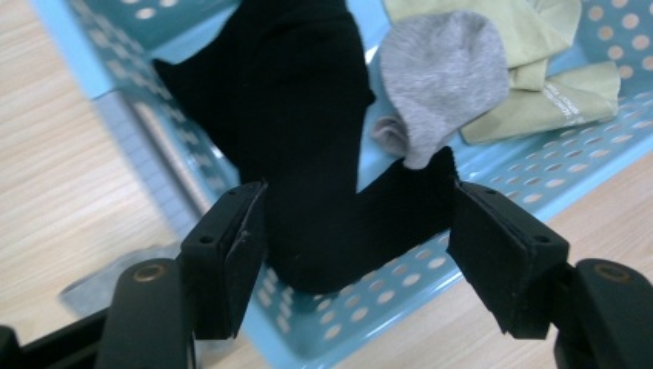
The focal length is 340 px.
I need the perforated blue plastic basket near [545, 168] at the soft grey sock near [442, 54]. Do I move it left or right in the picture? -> left
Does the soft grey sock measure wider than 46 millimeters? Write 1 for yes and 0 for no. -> 1
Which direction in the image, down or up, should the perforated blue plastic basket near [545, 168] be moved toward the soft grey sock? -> up
